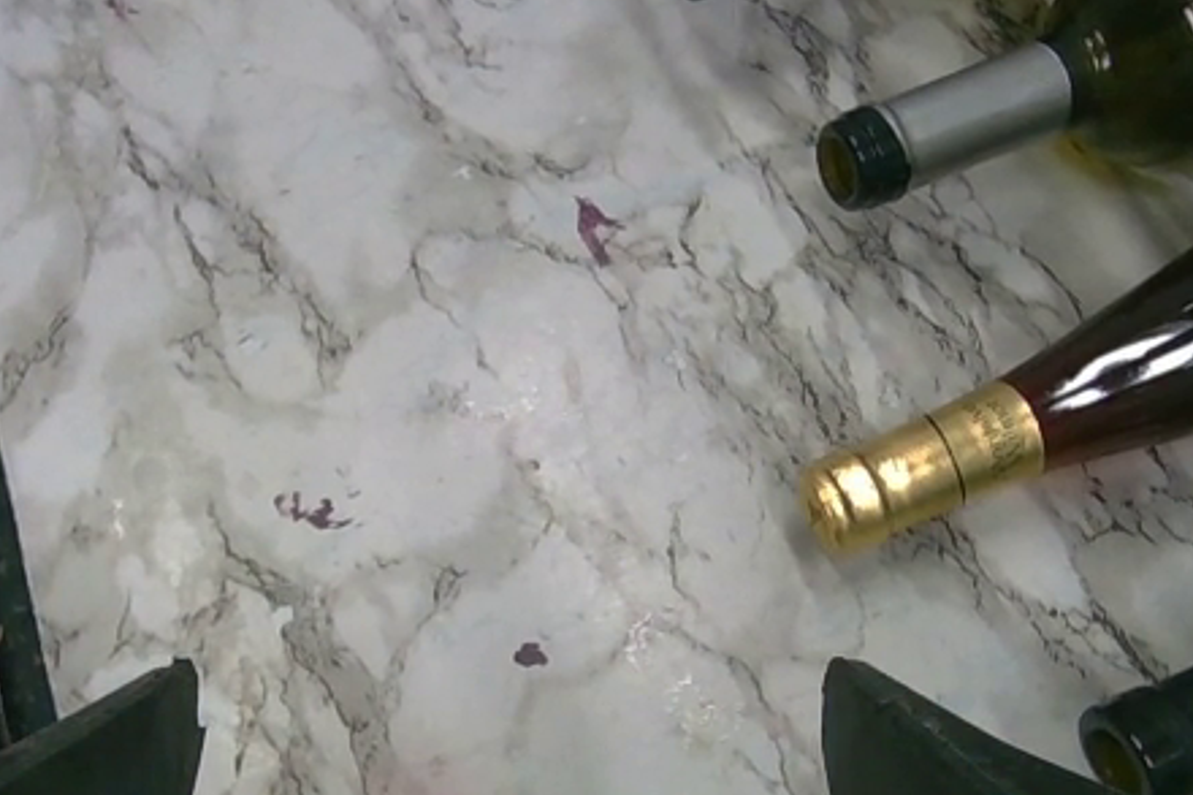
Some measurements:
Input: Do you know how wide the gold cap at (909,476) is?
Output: ~26 millimetres
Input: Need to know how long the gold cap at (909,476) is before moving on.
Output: ~66 millimetres
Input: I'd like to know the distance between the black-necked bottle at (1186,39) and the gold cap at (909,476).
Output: ~150 millimetres
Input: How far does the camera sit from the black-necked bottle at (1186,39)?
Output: ~299 millimetres
